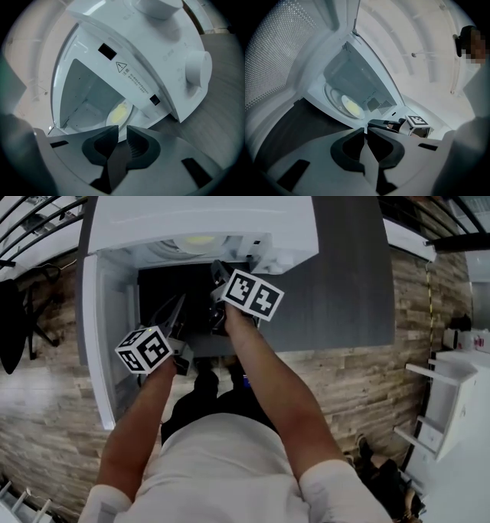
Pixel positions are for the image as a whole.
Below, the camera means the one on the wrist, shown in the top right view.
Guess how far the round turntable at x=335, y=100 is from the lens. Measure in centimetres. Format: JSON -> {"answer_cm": 22.6}
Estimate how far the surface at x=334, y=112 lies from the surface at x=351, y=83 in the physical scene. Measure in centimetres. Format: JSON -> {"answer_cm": 25.0}
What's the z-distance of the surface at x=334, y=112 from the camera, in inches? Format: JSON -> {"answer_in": 7.3}
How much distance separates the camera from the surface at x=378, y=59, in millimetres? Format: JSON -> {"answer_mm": 143}
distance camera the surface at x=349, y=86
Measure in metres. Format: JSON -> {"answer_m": 0.390}
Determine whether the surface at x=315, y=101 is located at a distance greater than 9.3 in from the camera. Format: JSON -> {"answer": false}
